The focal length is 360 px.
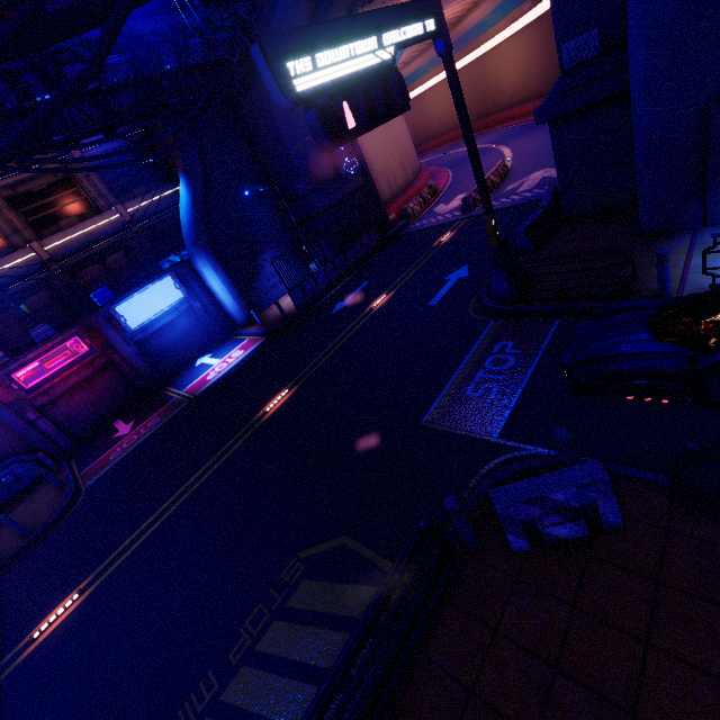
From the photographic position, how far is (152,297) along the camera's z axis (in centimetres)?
1936

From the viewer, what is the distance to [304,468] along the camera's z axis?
897cm

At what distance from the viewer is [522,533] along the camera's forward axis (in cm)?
494

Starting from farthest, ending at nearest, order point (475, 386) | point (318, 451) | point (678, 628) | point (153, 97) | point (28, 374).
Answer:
point (28, 374) > point (153, 97) > point (318, 451) > point (475, 386) > point (678, 628)

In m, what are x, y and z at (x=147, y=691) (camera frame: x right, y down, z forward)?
(-3.61, 5.63, 6.12)

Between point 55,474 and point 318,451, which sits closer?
point 318,451

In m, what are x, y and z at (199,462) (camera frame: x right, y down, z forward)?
(-5.10, 3.27, 11.45)

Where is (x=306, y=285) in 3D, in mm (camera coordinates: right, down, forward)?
(-2892, -4049, 19484)

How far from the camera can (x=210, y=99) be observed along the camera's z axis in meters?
17.2

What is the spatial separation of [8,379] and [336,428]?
15897mm

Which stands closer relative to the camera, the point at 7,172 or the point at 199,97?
the point at 199,97

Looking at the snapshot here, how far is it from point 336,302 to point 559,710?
16176mm

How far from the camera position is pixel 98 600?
8453mm

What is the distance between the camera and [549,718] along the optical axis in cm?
374

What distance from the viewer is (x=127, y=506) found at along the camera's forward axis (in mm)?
11242

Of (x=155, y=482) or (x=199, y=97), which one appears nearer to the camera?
(x=155, y=482)

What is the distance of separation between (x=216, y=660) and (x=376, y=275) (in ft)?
53.4

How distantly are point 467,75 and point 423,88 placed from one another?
8.92m

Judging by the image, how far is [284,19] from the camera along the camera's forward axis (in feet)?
52.4

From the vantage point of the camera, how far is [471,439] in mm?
7379

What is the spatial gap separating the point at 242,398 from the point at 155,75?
13.6 m

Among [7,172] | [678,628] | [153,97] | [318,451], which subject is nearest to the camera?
[678,628]

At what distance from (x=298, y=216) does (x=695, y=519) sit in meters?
21.6
